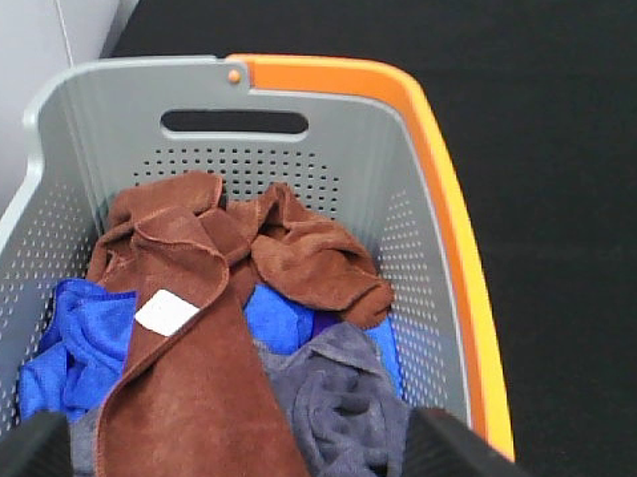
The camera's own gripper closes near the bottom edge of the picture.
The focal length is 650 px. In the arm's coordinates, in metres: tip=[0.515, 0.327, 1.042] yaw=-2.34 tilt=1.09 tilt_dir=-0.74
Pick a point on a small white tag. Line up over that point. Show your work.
Small white tag: at (166, 314)
Where the gripper would land: below the picture
Gap right in the picture: about -0.046 m
Gap up in the picture: about 0.199 m
Picture right, in the arm's axes = (cos(yaw), sin(yaw)) = (cos(-2.34), sin(-2.34)) = (-0.696, -0.718)
Picture up, in the arm's axes = (-sin(yaw), cos(yaw)) = (0.718, -0.696)
Move = gap right * picture right + gap up * picture up = -0.046 * (-0.696, -0.718) + 0.199 * (0.718, -0.696) = (0.175, -0.105) m
New position = tip + move = (0.515, 0.327) + (0.175, -0.105) = (0.690, 0.222) m
Length of the move = sqrt(0.175^2 + (-0.105)^2) = 0.204 m
Lined up to begin with (within 0.02 m)? 0.204 >= 0.02, so no
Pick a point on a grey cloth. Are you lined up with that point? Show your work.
Grey cloth: at (351, 421)
Where the gripper would land: below the picture
Gap right in the picture: about 0.066 m
Gap up in the picture: about 0.142 m
Picture right, in the arm's axes = (cos(yaw), sin(yaw)) = (cos(-2.34), sin(-2.34)) = (-0.696, -0.718)
Picture up, in the arm's axes = (-sin(yaw), cos(yaw)) = (0.718, -0.696)
Move = gap right * picture right + gap up * picture up = 0.066 * (-0.696, -0.718) + 0.142 * (0.718, -0.696) = (0.056, -0.146) m
New position = tip + move = (0.515, 0.327) + (0.056, -0.146) = (0.571, 0.181) m
Length of the move = sqrt(0.056^2 + (-0.146)^2) = 0.156 m
Lined up (within 0.02 m)? 0.156 >= 0.02, so no
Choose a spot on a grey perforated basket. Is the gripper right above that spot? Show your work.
Grey perforated basket: at (76, 140)
Where the gripper would land: below the picture
Gap right in the picture: about -0.121 m
Gap up in the picture: about 0.349 m
Picture right, in the arm's axes = (cos(yaw), sin(yaw)) = (cos(-2.34), sin(-2.34)) = (-0.696, -0.718)
Picture up, in the arm's axes = (-sin(yaw), cos(yaw)) = (0.718, -0.696)
Move = gap right * picture right + gap up * picture up = -0.121 * (-0.696, -0.718) + 0.349 * (0.718, -0.696) = (0.335, -0.156) m
New position = tip + move = (0.515, 0.327) + (0.335, -0.156) = (0.850, 0.171) m
Length of the move = sqrt(0.335^2 + (-0.156)^2) = 0.370 m
Lined up (within 0.02 m)? 0.370 >= 0.02, so no
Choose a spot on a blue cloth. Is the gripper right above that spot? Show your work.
Blue cloth: at (84, 347)
Where the gripper would land: below the picture
Gap right in the picture: about -0.103 m
Gap up in the picture: about 0.200 m
Picture right, in the arm's axes = (cos(yaw), sin(yaw)) = (cos(-2.34), sin(-2.34)) = (-0.696, -0.718)
Picture up, in the arm's axes = (-sin(yaw), cos(yaw)) = (0.718, -0.696)
Move = gap right * picture right + gap up * picture up = -0.103 * (-0.696, -0.718) + 0.200 * (0.718, -0.696) = (0.215, -0.065) m
New position = tip + move = (0.515, 0.327) + (0.215, -0.065) = (0.730, 0.262) m
Length of the move = sqrt(0.215^2 + (-0.065)^2) = 0.225 m
Lined up (within 0.02 m)? 0.225 >= 0.02, so no
